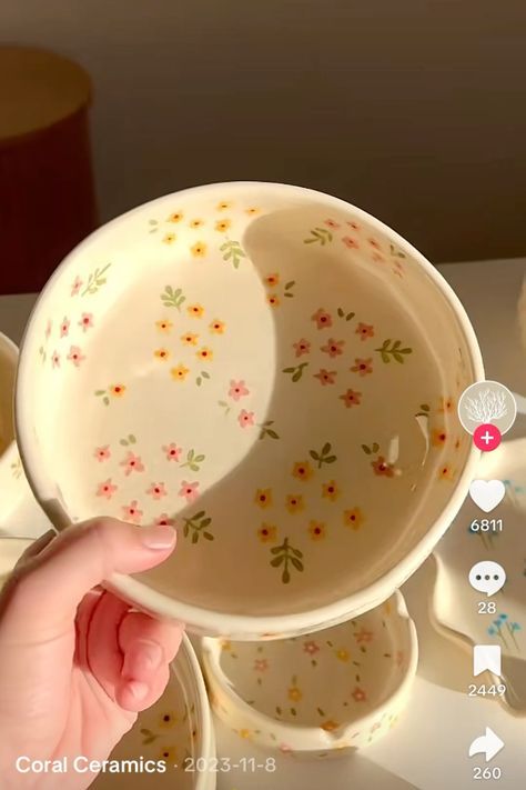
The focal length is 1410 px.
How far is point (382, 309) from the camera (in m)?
0.625
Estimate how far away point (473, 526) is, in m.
0.688
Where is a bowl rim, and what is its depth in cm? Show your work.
Position in the image: (211, 615)
Edge pixels: (111, 221), (351, 615)
Size in the image = sqrt((351 - 111)^2 + (615 - 221)^2) = 461 px
True size: about 17.0 cm
Depth = focal length * true size / size in the image = 1410 * 17.0 / 461 = 52.0 cm
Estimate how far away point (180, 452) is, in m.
0.606
